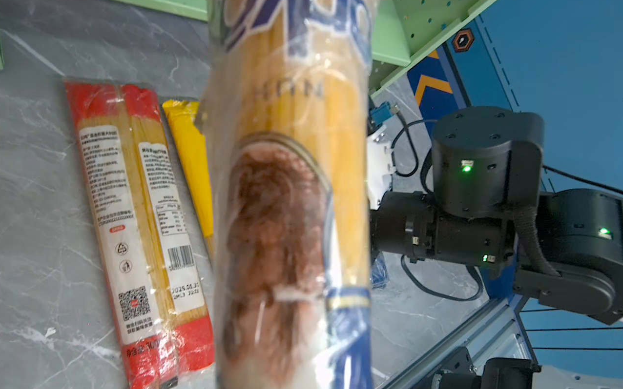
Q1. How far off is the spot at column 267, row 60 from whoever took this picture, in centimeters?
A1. Somewhere near 6.5 cm.

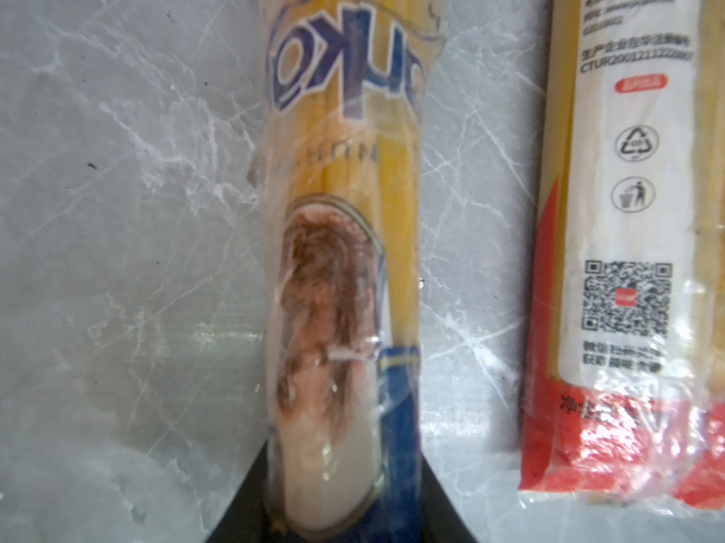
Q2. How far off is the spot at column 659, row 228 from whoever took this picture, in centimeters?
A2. Somewhere near 10.5 cm.

